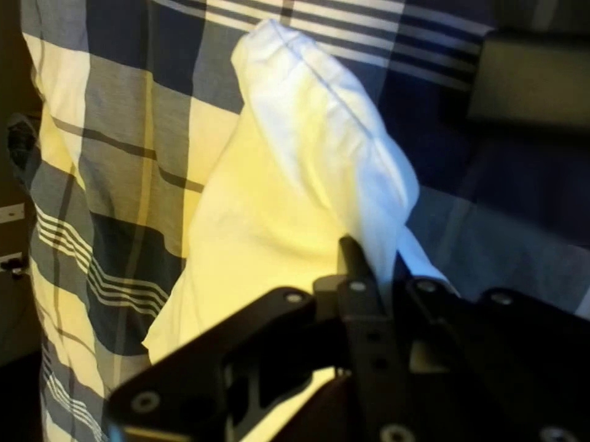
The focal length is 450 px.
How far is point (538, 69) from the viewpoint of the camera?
240mm

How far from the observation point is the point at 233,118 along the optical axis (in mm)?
358

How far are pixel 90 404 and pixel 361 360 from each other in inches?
27.47

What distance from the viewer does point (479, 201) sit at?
0.28 meters

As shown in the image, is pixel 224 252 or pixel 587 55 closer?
pixel 224 252

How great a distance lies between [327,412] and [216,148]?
315mm

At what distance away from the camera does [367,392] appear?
0.08 meters

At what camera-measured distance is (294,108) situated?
0.18m

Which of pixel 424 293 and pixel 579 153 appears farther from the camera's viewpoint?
pixel 579 153

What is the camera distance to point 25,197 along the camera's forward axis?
5.769ft

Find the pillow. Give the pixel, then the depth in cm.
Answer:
(259, 215), 19.2 cm

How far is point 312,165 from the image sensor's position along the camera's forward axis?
0.17 m

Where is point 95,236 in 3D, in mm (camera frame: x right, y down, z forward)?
(-219, 17, 488)

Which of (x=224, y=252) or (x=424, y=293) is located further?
(x=224, y=252)

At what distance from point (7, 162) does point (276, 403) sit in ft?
6.19

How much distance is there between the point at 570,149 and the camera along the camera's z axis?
0.25m

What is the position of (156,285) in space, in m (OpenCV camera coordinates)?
(-0.148, 0.068, 0.476)

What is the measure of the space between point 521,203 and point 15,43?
1.75 meters
